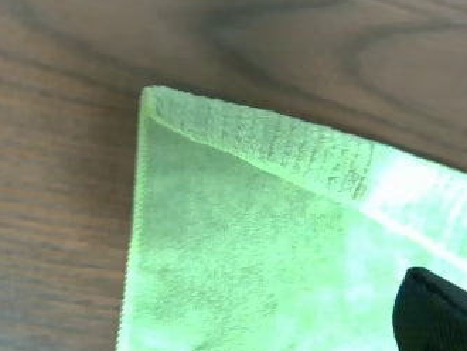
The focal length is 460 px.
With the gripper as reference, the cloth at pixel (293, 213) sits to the right.
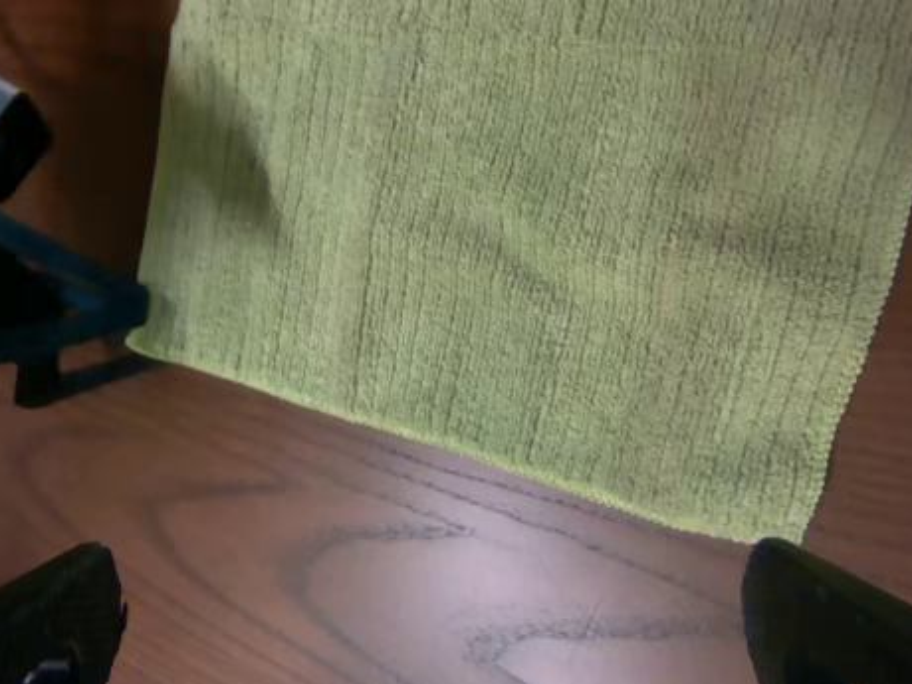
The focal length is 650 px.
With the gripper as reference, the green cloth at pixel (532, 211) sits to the right.
